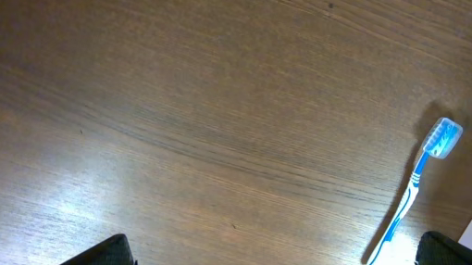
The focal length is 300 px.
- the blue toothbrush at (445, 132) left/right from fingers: 155 mm to the right.
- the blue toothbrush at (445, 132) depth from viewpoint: 276 mm.
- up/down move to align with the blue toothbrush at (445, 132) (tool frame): 41 mm down.
